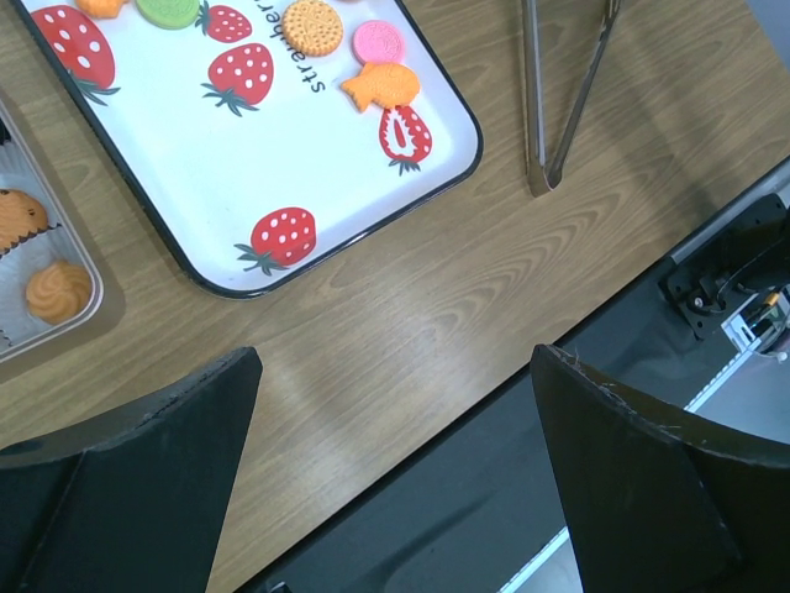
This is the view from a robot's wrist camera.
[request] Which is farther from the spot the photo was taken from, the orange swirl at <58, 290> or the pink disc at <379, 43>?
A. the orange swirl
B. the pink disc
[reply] B
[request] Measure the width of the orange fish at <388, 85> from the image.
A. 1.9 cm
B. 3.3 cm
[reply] B
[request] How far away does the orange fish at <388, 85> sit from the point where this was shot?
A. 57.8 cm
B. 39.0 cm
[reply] B
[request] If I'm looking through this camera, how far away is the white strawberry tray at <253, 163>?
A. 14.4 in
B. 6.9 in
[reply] A
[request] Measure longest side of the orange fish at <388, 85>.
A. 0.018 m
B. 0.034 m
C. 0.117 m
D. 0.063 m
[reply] D
